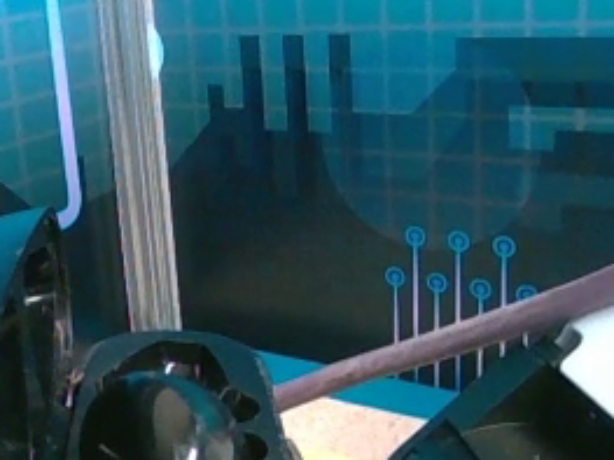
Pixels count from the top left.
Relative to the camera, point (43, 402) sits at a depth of 3 inches.
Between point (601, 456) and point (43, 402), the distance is 6 inches.
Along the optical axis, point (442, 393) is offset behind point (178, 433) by 29 inches.
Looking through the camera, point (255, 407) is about 3 inches away.
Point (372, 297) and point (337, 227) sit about 3 inches from each other.
